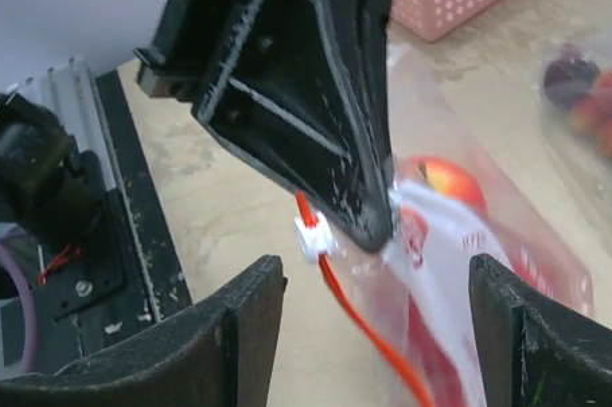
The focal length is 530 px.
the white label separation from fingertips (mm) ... 40
